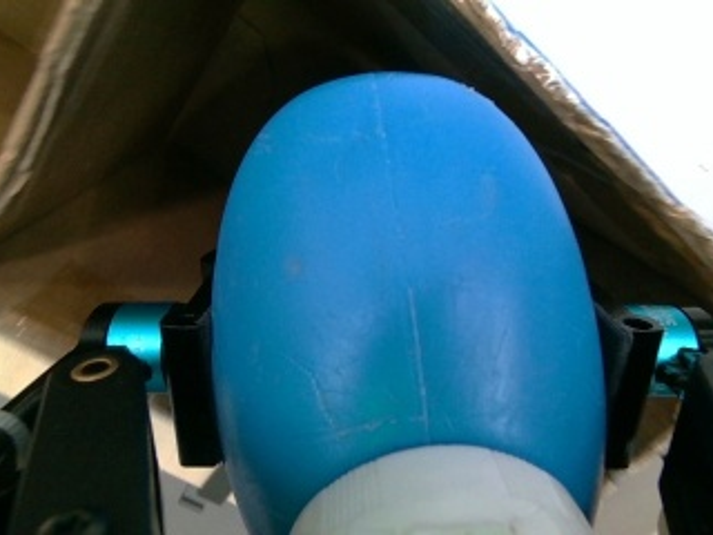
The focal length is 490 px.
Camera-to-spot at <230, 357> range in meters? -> 0.071 m.
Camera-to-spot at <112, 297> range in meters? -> 0.114 m.
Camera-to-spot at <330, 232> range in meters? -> 0.071 m.
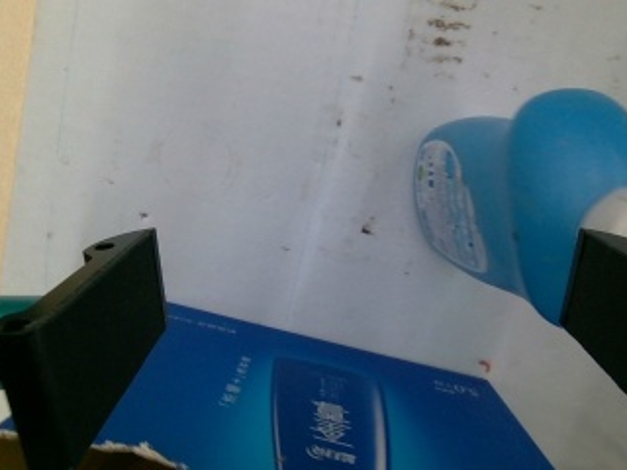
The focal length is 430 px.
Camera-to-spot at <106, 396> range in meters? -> 0.079 m.
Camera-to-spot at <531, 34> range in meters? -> 0.279 m.
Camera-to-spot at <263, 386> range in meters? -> 0.223 m.
